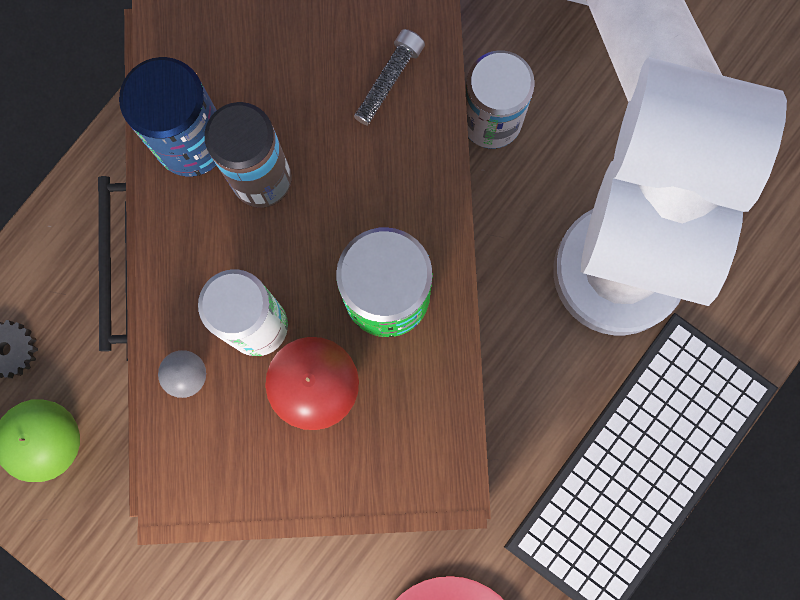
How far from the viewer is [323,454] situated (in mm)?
916

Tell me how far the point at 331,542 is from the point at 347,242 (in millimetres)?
342

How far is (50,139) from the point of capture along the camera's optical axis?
201.5 cm

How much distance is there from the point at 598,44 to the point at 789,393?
3.263 ft

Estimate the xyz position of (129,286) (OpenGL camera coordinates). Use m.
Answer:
(-0.240, 0.012, -0.957)

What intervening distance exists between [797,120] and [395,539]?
622 mm

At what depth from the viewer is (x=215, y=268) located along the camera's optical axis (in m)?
0.941

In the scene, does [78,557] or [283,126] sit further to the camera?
[78,557]

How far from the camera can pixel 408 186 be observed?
951 mm

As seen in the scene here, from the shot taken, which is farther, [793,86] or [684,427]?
[793,86]

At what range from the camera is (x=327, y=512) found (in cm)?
90.9

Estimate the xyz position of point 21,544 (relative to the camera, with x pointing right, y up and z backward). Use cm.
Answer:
(-38.9, -25.2, -111.0)

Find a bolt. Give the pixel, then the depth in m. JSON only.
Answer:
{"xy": [390, 73], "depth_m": 0.947}

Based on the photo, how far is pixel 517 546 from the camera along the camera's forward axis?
1.091 meters

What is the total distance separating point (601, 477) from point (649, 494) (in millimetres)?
51

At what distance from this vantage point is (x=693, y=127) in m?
0.850

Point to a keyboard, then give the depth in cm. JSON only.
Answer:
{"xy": [641, 466], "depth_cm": 109.9}

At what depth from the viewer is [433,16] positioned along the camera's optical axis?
97.4 cm

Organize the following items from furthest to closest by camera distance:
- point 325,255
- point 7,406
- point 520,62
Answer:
1. point 7,406
2. point 520,62
3. point 325,255
